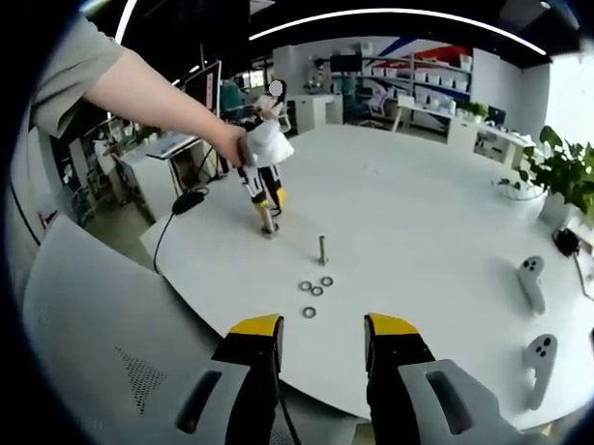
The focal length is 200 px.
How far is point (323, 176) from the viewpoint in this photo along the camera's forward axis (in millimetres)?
583

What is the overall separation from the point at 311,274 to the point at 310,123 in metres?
3.44

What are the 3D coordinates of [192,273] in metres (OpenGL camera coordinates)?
(-0.204, -0.096, -0.351)

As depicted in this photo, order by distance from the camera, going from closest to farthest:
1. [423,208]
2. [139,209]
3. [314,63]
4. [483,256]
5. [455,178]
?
[483,256] → [423,208] → [455,178] → [139,209] → [314,63]

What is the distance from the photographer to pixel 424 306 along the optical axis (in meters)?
0.24

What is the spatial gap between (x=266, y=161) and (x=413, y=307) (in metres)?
0.32

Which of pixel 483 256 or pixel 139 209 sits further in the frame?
pixel 139 209

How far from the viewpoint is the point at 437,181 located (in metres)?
0.51

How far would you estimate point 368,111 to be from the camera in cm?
369.8

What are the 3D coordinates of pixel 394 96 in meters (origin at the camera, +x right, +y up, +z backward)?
(2.261, 3.078, -3.853)

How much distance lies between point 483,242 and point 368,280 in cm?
29.0

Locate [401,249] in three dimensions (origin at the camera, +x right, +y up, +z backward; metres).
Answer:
(0.188, -0.048, -0.333)

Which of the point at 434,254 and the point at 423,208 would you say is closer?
the point at 434,254

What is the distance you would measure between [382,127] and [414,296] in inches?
166.28

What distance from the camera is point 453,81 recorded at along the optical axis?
2676 millimetres

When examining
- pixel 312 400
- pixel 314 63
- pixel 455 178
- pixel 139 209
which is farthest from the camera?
pixel 314 63

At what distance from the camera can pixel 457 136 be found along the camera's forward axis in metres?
1.86

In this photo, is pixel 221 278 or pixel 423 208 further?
pixel 423 208

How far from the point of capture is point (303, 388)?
0.18 metres

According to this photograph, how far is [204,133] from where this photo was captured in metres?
0.31

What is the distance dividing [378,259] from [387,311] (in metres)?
0.10

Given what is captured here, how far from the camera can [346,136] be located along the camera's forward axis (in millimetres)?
898

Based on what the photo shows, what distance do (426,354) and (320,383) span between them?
19.1 cm
